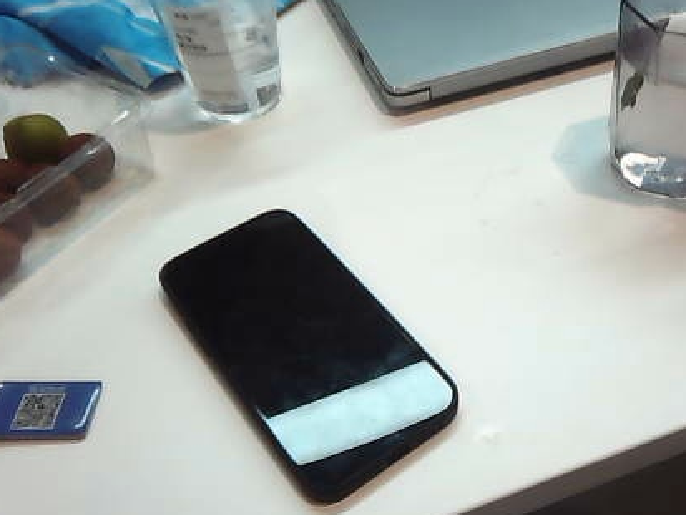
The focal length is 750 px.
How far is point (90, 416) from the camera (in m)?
0.347
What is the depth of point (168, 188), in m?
0.458
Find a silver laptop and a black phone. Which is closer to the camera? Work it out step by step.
Silver laptop: at (464, 2), depth ≈ 54.5 cm
Black phone: at (334, 382), depth ≈ 34.2 cm
Compare the depths: 34.2 < 54.5
Answer: black phone
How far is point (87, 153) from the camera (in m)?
0.402
